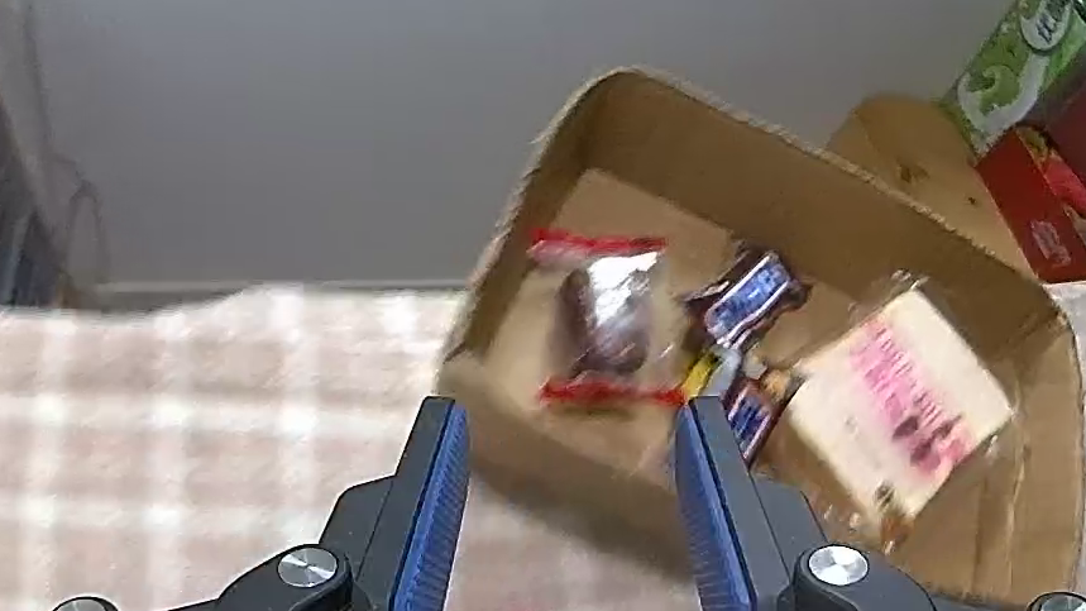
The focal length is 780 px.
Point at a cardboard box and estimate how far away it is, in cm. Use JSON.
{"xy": [639, 157], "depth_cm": 35.7}
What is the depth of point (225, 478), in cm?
24.0
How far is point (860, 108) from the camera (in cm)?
94.0
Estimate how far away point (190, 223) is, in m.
0.839
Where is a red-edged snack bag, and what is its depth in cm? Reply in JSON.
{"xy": [611, 345], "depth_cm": 27.9}
